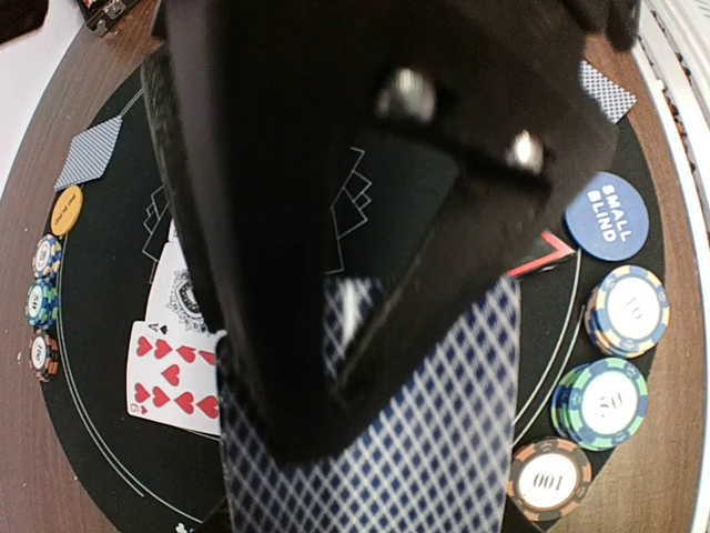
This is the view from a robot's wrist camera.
Which one is more distant from the lens: the blue small-blind disc near 605,214 or the surface at 558,469?
=> the blue small-blind disc near 605,214
Which one is more distant from the lens: the surface at 263,123 or the surface at 155,504?
=> the surface at 155,504
Which one is more distant from the lens: the surface at 636,478 or the surface at 170,498?
=> the surface at 170,498
